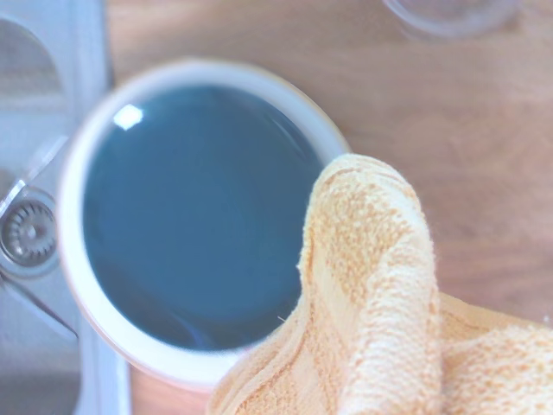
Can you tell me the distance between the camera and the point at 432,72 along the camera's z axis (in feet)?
1.322

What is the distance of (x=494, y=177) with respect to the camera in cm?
39.6

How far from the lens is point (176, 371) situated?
1.163 ft

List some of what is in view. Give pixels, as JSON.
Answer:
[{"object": "blue plate", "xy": [190, 217]}, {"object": "yellow-orange towel", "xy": [379, 294]}]

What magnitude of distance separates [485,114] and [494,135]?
17 millimetres

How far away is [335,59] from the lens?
41.5 cm

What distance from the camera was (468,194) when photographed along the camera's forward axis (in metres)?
0.399

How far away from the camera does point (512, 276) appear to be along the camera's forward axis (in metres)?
0.395

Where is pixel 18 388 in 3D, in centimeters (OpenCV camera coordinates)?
(-22.2, 14.9, 43.7)

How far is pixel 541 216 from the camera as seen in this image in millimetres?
392

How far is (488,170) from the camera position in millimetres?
397

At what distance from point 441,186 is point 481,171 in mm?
31

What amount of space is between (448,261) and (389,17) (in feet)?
0.641

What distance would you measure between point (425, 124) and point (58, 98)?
309 mm

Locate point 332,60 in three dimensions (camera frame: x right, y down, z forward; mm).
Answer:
(39, -119, 415)
